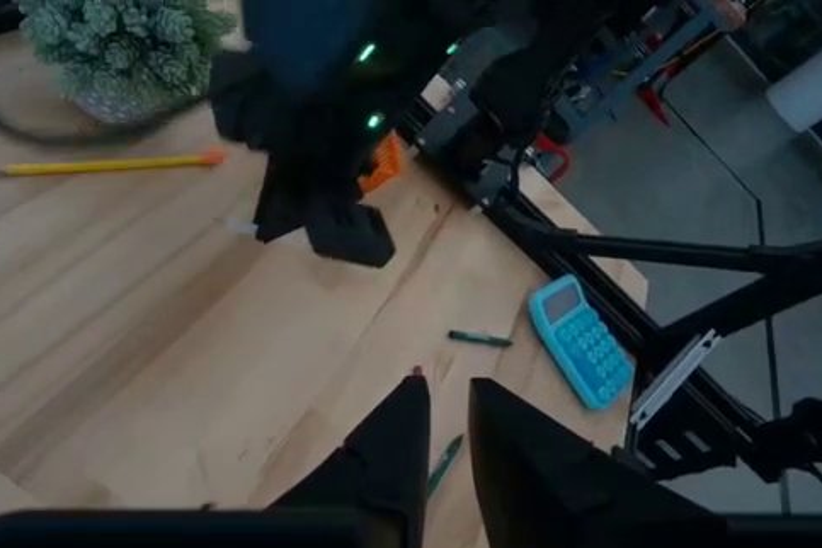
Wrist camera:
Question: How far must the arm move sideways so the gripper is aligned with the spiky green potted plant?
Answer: Left by 203 mm

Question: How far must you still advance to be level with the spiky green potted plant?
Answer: 325 mm

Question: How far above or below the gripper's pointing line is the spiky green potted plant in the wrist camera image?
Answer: Up by 98 mm

